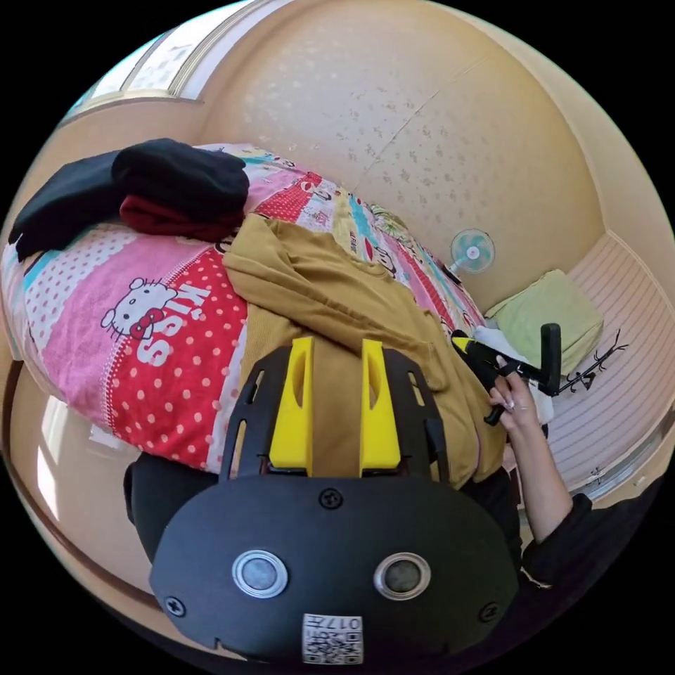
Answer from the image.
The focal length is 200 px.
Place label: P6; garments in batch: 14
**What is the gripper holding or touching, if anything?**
It seems to be holding nothing, with its jaws open over the mustard garment

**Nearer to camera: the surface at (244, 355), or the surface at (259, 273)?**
The surface at (244, 355).

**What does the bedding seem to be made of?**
Soft printed fabric

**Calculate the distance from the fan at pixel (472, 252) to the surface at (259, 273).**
1.837 m.

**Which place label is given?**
P6

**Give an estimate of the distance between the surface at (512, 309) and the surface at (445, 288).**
1.663 m.

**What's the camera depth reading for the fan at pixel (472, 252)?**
1.376 m.

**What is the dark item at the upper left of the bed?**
It is a folded pile of dark clothing or cloth.

